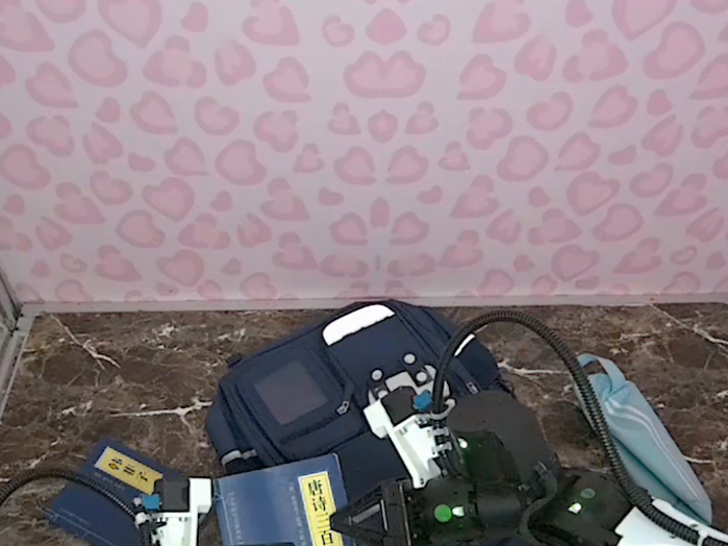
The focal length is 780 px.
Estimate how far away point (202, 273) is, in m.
1.224
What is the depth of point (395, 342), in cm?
110.3
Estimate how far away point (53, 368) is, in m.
1.161
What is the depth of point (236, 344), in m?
1.189
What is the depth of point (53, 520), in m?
0.991
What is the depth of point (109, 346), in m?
1.192
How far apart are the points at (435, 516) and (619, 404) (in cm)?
49.5
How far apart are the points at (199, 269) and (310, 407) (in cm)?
32.4
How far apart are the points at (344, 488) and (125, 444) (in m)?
0.434
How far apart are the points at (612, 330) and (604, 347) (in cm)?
3.8
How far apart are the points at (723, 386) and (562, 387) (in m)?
0.233
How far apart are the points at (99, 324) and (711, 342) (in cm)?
94.2
